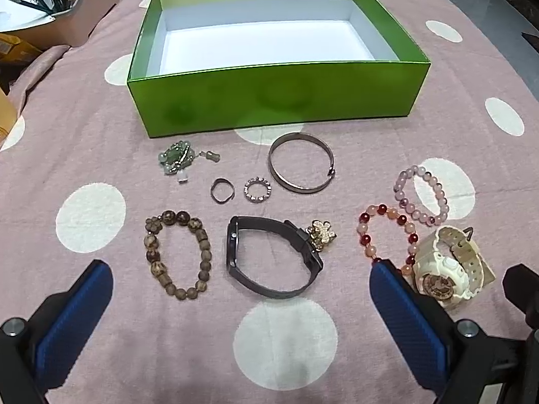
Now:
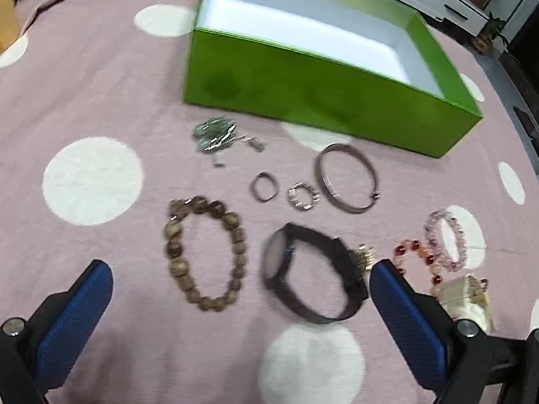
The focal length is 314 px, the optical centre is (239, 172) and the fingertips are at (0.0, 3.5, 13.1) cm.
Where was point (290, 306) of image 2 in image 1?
[251, 288]
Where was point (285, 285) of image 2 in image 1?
[237, 269]
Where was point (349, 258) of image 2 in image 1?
[301, 236]
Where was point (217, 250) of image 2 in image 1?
[187, 251]
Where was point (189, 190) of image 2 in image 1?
[161, 208]
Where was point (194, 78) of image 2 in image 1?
[150, 117]
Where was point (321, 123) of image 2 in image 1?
[273, 120]
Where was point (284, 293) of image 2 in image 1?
[239, 276]
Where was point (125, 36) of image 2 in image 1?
[100, 93]
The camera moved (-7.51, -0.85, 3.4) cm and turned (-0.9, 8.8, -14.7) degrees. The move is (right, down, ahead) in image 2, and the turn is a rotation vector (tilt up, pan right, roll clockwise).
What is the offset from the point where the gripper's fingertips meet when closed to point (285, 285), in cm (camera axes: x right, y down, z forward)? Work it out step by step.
In image 1: (237, 269)
Lens distortion: small
Corrected for the turn = (237, 269) rotated by (0.9, -8.8, 14.7) degrees = (165, 255)
Disparity in x = 165 - 285 = -120 px
Pixels from centre = 165 - 239 = -74 px
Depth = (focal length * move right - pixels from centre * move ahead) / disparity = (314 * (-7.51) - (-74) * 3.4) / (-120) = (-2358.14 - (-251.6)) / (-120) = -2106.54 / (-120) = 17.6 cm
Right of the camera ~ 2.8 cm
Down from the camera ~ 6.7 cm
From the fingertips = (right, down, depth) - fingertips = (2.8, 6.7, 17.6) - (0.0, 3.5, 13.1) = (2.8, 3.2, 4.5) cm
Between the fingers? no
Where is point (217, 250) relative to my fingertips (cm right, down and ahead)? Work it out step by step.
In image 1: (187, 251)
Lens distortion: small
Corrected for the turn = (187, 251) rotated by (0.9, -8.8, 14.7) degrees = (118, 226)
Disparity in x = 118 - 217 = -99 px
Pixels from centre = 118 - 239 = -121 px
Depth = (focal length * move right - pixels from centre * move ahead) / disparity = (314 * (-7.51) - (-121) * 3.4) / (-99) = (-2358.14 - (-411.4)) / (-99) = -1946.74 / (-99) = 19.7 cm
Right of the camera = (x - centre x) * depth / focal length = (217 - 239) * 19.7 / 314 = -1.4 cm
Down from the camera = (y - centre y) * depth / focal length = (250 - 172) * 19.7 / 314 = 4.9 cm
From the fingertips = (right, down, depth) - fingertips = (-1.4, 4.9, 19.7) - (0.0, 3.5, 13.1) = (-1.4, 1.4, 6.6) cm
Between the fingers? no
